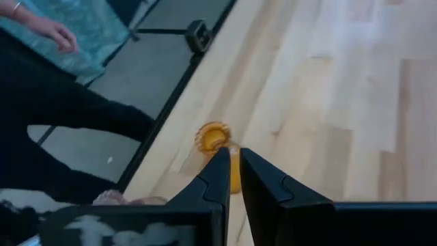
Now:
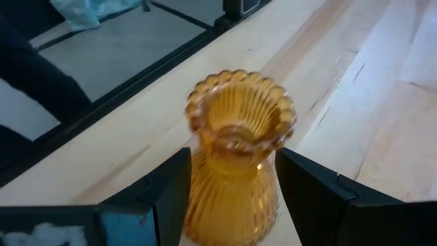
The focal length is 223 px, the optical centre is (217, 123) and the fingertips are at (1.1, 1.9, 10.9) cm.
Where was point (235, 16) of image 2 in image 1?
[200, 53]
